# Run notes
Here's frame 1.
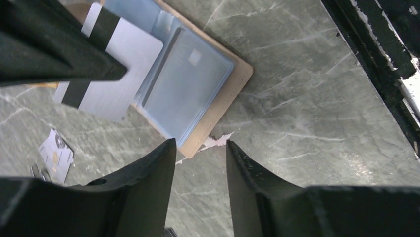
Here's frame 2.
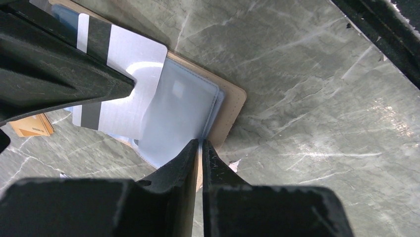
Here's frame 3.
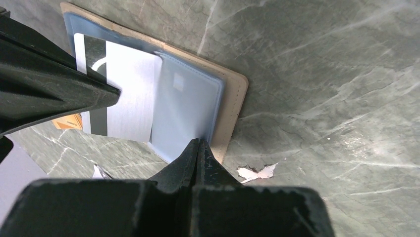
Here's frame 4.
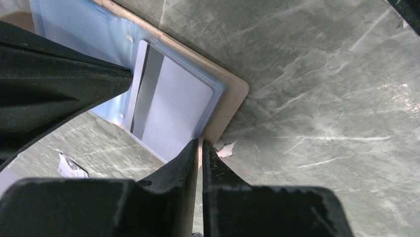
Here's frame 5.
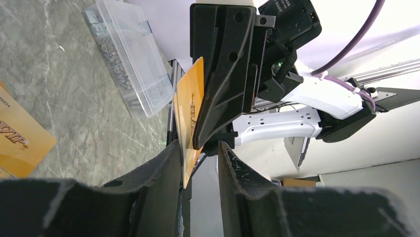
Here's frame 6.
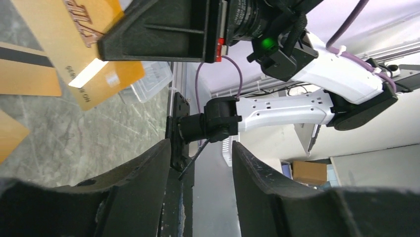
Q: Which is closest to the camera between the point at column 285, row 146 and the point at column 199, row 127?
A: The point at column 199, row 127
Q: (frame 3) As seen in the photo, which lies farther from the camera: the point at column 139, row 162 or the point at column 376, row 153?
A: The point at column 139, row 162
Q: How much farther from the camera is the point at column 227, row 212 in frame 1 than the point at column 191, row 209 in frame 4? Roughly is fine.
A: 102 millimetres
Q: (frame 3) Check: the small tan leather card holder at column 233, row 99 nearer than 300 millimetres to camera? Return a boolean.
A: True
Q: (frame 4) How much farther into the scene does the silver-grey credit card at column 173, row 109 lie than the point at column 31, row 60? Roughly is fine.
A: 44 millimetres
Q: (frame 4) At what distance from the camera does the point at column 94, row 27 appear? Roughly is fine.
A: 144 millimetres
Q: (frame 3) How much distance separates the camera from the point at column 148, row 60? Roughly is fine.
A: 139 millimetres
